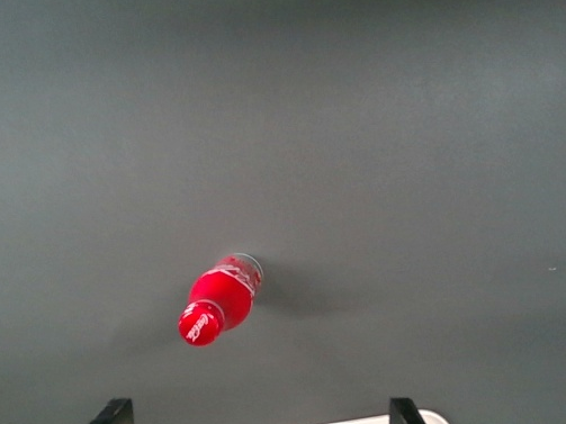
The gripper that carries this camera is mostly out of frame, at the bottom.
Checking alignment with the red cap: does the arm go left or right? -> left
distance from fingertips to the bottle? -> 18.8 centimetres
